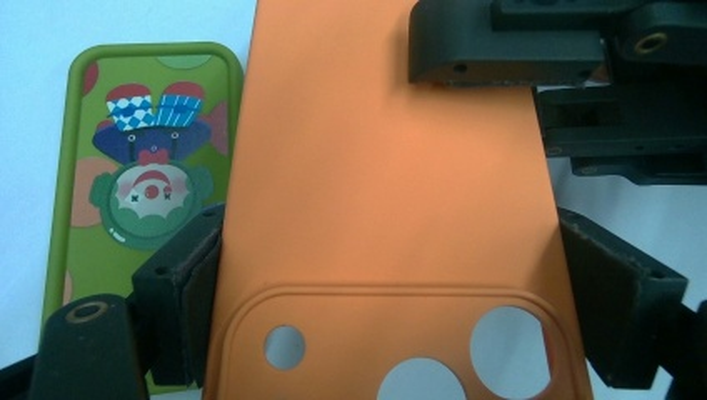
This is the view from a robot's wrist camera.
> Guess how far point (691, 192) is from the lens. In centimeters, please.
19.5 cm
> Guess how far point (466, 332) is from the lens. In centimeters, please.
6.7 cm
> Guess how far point (654, 230) is from the lens. In centimeters, please.
18.6 cm
> Guess how far the green clown-printed case at (140, 182) is from the lens. In centimeters, please.
15.3 cm
> Guess how far point (230, 204) is from the lens. In centimeters, please.
7.4 cm
> Guess how far point (304, 279) is from the lens. In centimeters, please.
6.9 cm
> At what distance from the camera does point (617, 132) appear (centimeters)?
10.3 cm
